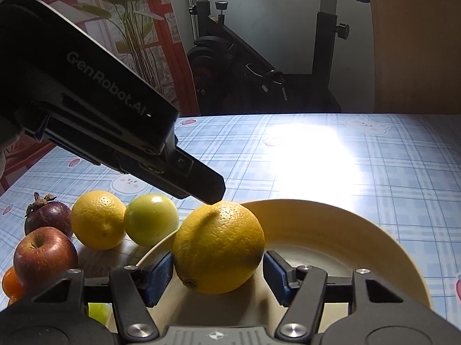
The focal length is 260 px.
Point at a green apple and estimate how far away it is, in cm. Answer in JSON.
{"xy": [149, 219], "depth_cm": 20.6}
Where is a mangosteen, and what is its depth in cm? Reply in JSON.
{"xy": [46, 214], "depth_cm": 22.2}
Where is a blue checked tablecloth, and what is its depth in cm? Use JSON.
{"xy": [358, 170], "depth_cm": 24.2}
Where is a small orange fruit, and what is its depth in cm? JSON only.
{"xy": [11, 284], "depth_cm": 18.0}
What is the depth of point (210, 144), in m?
0.35
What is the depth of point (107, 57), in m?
0.07
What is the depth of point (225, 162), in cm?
30.8
